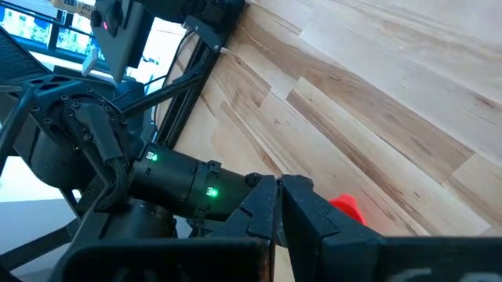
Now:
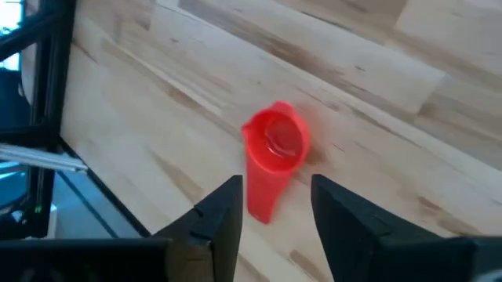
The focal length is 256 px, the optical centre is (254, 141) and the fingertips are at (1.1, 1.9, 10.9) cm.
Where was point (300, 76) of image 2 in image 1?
[368, 183]
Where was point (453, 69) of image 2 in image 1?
[497, 225]
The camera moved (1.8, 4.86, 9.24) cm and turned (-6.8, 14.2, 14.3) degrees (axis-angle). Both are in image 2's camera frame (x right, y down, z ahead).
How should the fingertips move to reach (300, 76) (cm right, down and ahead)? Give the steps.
Match in image 1: (368, 183)
Lens distortion: small
Without the rotation = (368, 183) rotated by (6.8, -14.2, -14.3) degrees = (301, 131)
Parallax in y = 131 - 76 = 55 px
Pixels from centre = 131 - 141 = -10 px
Depth = (focal length × move down - pixels from centre × move ahead) / parallax = (256 × 4.86 - (-10) × 9.24) / 55 = (1244.16 - (-92.4)) / 55 = 1336.56 / 55 = 24.3 cm
Right of the camera = (x - centre x) × depth / focal length = (300 - 254) × 24.3 / 256 = 4.4 cm
Down from the camera = (y - centre y) × depth / focal length = (76 - 141) × 24.3 / 256 = -6.2 cm
Offset = (right, down, depth) - fingertips = (4.4, -6.2, 24.3) - (1.1, 1.9, 10.9) = (3.3, -8.1, 13.4) cm
Between the fingers? no
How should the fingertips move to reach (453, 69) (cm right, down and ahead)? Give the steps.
Match in image 1: (497, 225)
Lens distortion: small
Without the rotation = (497, 225) rotated by (6.8, -14.2, -14.3) degrees = (402, 138)
Parallax in y = 138 - 69 = 69 px
Pixels from centre = 138 - 141 = -3 px
Depth = (focal length × move down - pixels from centre × move ahead) / parallax = (256 × 4.86 - (-3) × 9.24) / 69 = (1244.16 - (-27.72)) / 69 = 1271.88 / 69 = 18.4 cm
Right of the camera ≈ 14.5 cm
Down from the camera ≈ -5.3 cm
Offset = (right, down, depth) - fingertips = (14.5, -5.3, 18.4) - (1.1, 1.9, 10.9) = (13.4, -7.2, 7.5) cm
Between the fingers? no
